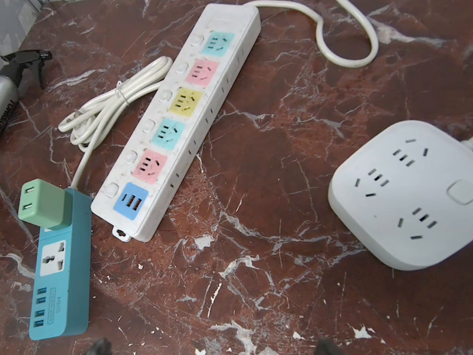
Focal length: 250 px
Is the long white power strip at (141, 184) located up or down from the blue power strip at (61, 285), as seen in the picture?
A. up
B. down
A
Given that the blue power strip at (61, 285) won't move, must the long white power strip at (141, 184) go left or right to reach it?
A. right
B. left
B
The blue power strip at (61, 285) remains still. In the picture, must the pale green plug at (46, 201) travel down or up to get to it?
A. down
B. up
A
The long white power strip at (141, 184) stays where it is. Does the pale green plug at (46, 201) need to be moved left or right to reach it?
A. left
B. right
B
